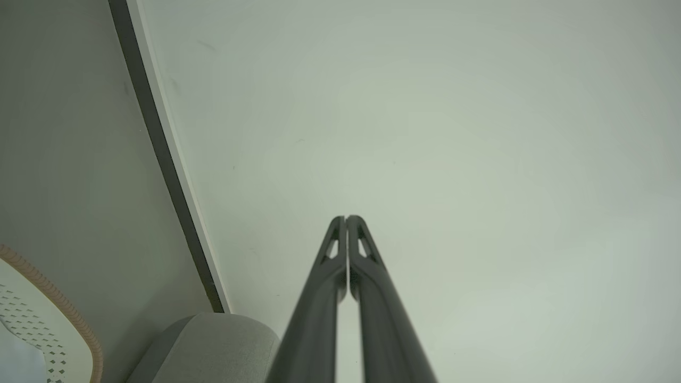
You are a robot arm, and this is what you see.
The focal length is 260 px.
From the viewpoint of this photo, the seat seen at (213, 345) is 58.9 cm away.
Of the surface at (69, 43) and the surface at (441, 354), the one in front from the camera's view is the surface at (69, 43).
From the lens, the surface at (336, 202) is about 70.9 cm away.
Looking through the camera, the surface at (603, 23) is about 47.3 cm away.
The real-world distance between the surface at (336, 202) and the seat seen at (213, 345) is approximately 45.3 cm.
From the lens, the surface at (241, 205) is about 72.5 cm away.
